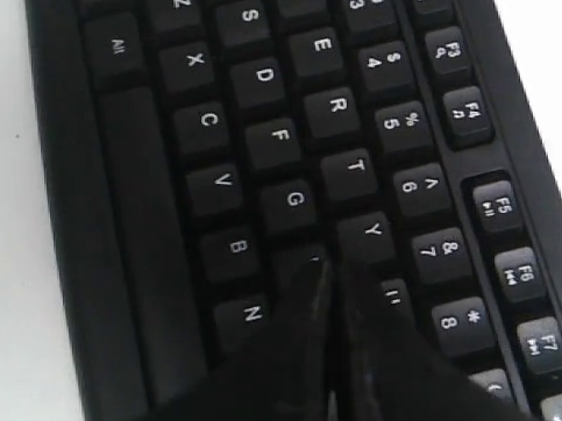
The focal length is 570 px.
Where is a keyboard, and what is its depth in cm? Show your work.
Position in the image: (248, 91)
Opposite edges: (49, 195), (559, 195)
Size in pixels = 559 - 49 = 510 px
True size ~ 14.6 cm
Distance = focal length * true size / size in pixels = 570 * 14.6 / 510 = 16.3 cm
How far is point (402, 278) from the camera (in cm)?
15.7
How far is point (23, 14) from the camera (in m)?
0.19
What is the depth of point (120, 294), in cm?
15.9
